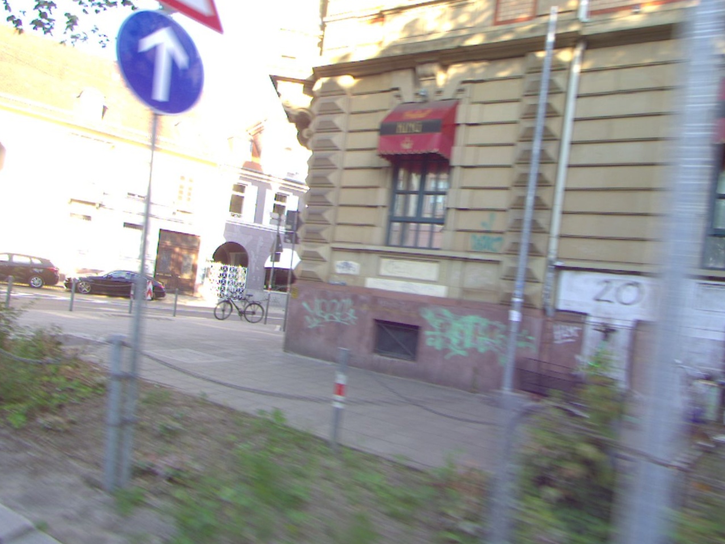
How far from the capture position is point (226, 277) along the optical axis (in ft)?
121

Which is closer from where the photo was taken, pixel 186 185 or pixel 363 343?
pixel 363 343

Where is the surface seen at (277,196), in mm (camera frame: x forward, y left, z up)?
(42542, 6238, 5337)

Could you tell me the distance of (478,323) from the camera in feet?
26.7

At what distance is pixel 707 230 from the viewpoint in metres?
1.78

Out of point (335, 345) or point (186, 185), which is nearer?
point (335, 345)

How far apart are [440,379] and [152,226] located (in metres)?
29.4

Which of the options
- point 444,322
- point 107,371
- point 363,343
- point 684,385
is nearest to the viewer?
point 684,385

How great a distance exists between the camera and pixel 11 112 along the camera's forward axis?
30.4 meters

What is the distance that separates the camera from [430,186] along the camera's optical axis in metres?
9.13

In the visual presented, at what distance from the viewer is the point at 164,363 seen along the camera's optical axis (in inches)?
312

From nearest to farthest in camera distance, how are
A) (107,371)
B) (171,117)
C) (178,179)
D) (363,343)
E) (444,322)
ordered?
(171,117) → (107,371) → (444,322) → (363,343) → (178,179)

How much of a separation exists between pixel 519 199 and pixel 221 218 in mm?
30565

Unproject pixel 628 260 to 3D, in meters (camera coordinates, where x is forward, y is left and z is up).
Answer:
(7.21, -3.53, 0.14)

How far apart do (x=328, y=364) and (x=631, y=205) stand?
5.11 m

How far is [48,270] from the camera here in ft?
89.6

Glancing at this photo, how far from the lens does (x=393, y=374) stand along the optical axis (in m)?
8.88

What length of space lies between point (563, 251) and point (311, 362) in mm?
4328

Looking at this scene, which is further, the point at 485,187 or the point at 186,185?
the point at 186,185

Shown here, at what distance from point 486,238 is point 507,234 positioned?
40 cm

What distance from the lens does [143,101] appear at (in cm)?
344

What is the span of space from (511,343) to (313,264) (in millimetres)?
4029

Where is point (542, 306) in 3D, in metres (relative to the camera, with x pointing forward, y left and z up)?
(7.73, -2.55, -0.48)
